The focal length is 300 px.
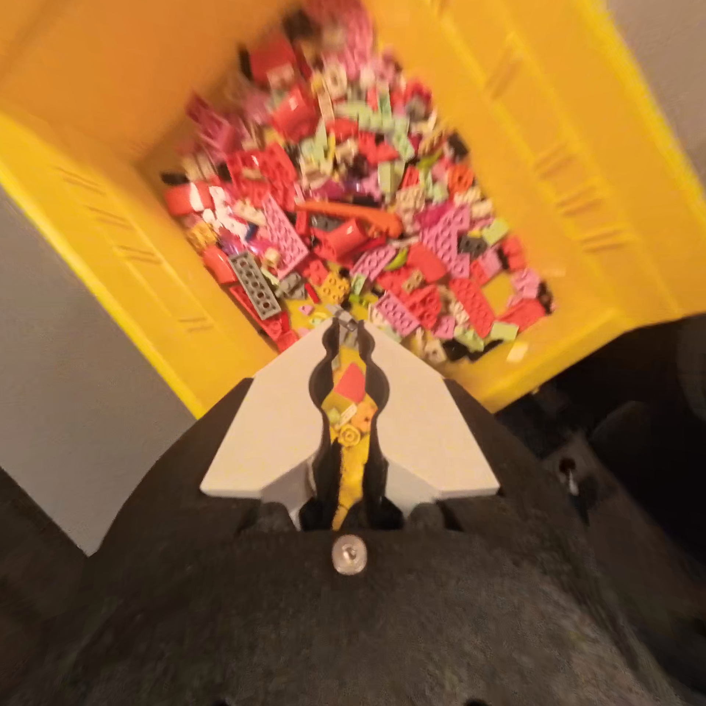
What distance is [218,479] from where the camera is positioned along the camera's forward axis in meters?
0.066

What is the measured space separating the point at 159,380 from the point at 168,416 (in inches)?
1.25

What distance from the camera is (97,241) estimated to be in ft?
0.463

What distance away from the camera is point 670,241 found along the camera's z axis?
12.2cm

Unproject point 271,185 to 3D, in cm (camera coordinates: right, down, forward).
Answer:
(-5.6, -11.4, 20.3)

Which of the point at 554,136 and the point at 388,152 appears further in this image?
the point at 388,152

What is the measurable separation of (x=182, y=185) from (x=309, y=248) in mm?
98

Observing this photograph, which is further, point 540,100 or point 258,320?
point 258,320

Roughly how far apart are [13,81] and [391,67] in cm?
19.7

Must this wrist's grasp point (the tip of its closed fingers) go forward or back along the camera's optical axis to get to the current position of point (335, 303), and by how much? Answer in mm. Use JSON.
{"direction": "forward", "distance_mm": 65}

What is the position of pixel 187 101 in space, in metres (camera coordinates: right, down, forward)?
(-0.111, -0.169, 0.199)

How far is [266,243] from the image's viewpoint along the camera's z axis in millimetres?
206

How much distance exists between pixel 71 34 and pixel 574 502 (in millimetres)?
1293

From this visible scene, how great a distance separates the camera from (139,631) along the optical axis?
1.65 inches

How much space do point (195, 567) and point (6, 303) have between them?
0.324 m

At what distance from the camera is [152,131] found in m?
0.201

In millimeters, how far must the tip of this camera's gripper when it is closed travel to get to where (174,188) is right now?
171

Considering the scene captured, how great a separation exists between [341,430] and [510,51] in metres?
0.228

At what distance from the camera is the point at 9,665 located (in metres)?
1.220

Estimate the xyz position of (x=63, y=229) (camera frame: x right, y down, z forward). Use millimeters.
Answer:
(-125, -53, 128)

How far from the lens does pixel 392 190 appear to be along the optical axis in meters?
0.192

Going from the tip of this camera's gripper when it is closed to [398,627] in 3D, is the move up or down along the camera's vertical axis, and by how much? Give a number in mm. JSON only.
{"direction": "down", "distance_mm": 54}

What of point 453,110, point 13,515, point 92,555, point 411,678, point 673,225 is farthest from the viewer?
point 13,515

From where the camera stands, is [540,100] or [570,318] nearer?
[540,100]

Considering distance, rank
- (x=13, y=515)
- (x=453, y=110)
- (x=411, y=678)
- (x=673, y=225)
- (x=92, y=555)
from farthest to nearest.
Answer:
(x=13, y=515) > (x=92, y=555) > (x=453, y=110) > (x=673, y=225) > (x=411, y=678)

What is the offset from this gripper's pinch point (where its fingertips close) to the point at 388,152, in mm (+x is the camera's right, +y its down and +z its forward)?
(22, -114, 39)

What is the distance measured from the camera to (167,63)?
174mm
